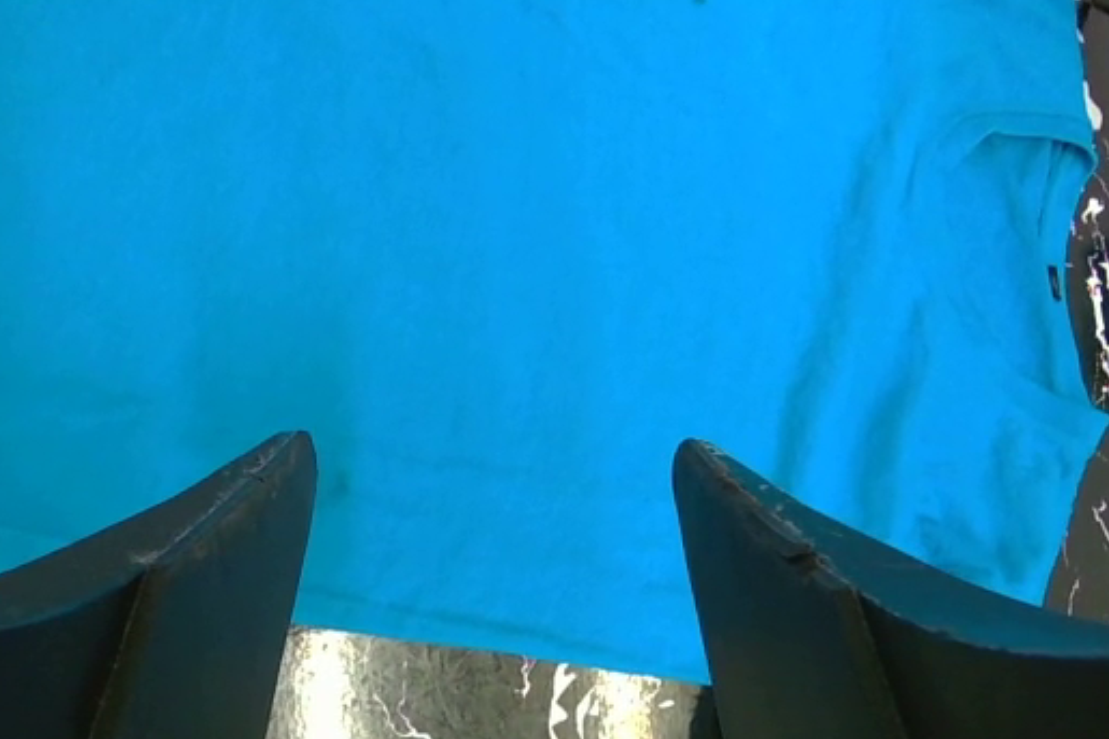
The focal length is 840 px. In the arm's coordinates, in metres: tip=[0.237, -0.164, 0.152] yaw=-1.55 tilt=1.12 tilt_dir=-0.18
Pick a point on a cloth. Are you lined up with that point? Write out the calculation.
Cloth: pixel (509, 164)
Going straight down, the gripper lands at: (330, 499)
Offset right in the picture: about 0.061 m
Offset up in the picture: about 0.128 m
Picture right, in the arm's axes = (cos(yaw), sin(yaw)) = (cos(-1.55), sin(-1.55)) = (0.021, -1.000)
Picture up, in the arm's axes = (-sin(yaw), cos(yaw)) = (1.000, 0.021)
Move = offset right * picture right + offset up * picture up = 0.061 * (0.021, -1.000) + 0.128 * (1.000, 0.021) = (0.129, -0.058) m
Goal = tip + move = (0.237, -0.164) + (0.129, -0.058) = (0.366, -0.222) m
Length of the move = sqrt(0.129^2 + (-0.058)^2) = 0.141 m
Lined up (within 0.02 m)? 0.141 >= 0.02, so no
